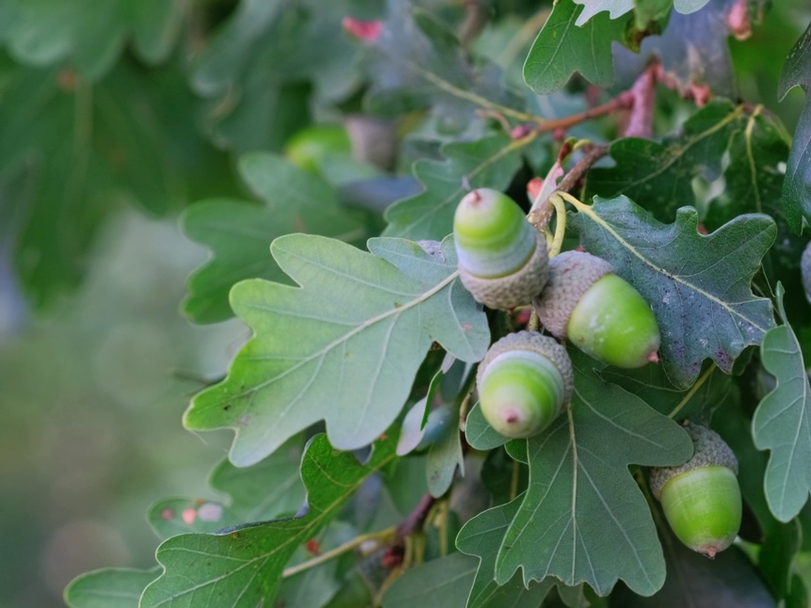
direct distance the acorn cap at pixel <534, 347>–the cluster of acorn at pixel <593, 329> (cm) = 1.1
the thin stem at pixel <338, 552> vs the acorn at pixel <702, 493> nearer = acorn
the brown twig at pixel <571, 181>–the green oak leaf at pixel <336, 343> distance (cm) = 6.1
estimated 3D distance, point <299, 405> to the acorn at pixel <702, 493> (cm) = 7.8
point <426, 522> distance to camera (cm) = 34.2
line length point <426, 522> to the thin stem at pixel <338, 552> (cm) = 2.1
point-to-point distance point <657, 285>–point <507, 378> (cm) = 4.2
